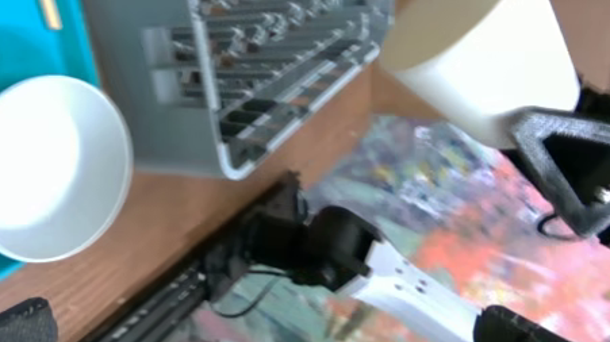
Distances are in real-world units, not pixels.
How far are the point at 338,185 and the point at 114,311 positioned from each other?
2.575ft

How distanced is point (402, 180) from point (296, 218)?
451 millimetres

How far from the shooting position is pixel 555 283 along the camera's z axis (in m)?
0.98

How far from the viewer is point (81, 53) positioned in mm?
311

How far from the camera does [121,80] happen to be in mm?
344

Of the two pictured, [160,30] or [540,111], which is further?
[160,30]

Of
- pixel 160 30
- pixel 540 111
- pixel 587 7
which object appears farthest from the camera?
pixel 587 7

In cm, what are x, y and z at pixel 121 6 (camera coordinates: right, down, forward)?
(-13.6, -12.2, 31.1)

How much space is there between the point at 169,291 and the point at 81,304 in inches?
3.53

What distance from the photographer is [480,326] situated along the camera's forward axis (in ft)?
0.32

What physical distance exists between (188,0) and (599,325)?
3.477 feet

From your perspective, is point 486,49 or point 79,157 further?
point 79,157

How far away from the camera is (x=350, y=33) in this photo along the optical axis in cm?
71.6

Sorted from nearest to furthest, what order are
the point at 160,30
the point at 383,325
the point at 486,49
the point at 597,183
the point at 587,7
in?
the point at 486,49, the point at 597,183, the point at 160,30, the point at 587,7, the point at 383,325

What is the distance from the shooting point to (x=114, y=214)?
0.32m

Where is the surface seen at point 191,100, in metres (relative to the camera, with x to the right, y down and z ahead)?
(-0.087, -0.054, 0.330)

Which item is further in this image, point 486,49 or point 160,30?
point 160,30

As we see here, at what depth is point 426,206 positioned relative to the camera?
1.04 meters

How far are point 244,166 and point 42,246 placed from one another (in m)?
0.16

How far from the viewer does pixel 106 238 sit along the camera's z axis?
1.206 ft

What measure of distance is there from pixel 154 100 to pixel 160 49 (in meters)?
0.04

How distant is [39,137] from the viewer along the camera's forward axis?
294mm

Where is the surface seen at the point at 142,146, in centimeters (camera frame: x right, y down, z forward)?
(-14.1, -2.1, 36.9)
